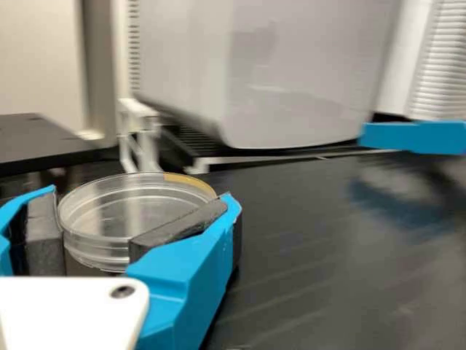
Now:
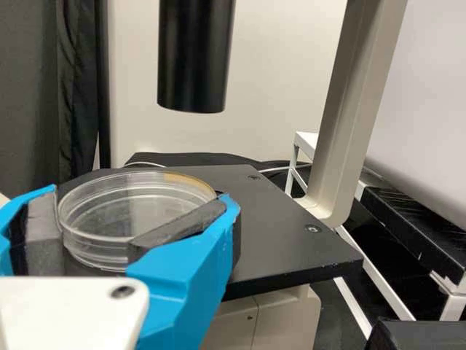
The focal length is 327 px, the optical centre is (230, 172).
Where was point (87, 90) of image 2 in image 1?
out of view
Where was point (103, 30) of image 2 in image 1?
out of view
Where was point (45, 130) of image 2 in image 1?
out of view
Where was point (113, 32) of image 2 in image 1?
out of view
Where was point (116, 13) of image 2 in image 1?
out of view
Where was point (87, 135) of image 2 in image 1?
out of view
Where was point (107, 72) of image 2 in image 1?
out of view
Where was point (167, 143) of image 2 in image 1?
out of view
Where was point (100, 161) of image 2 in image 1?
out of view
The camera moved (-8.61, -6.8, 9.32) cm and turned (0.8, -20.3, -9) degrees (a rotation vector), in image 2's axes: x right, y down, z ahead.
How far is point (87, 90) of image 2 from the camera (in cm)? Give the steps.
In image 1: out of view, so can't triangulate
Estimated depth ≈ 84.2 cm
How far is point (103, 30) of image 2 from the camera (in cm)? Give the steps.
In image 1: out of view, so can't triangulate
Estimated depth ≈ 79.6 cm
